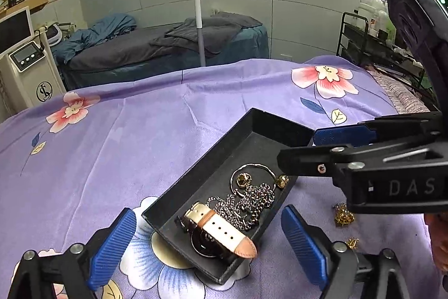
the watch_width: 16 mm
the black tray at (241, 136) → the watch at (222, 225) length: 150 mm
the black tray distance from lens: 263 mm
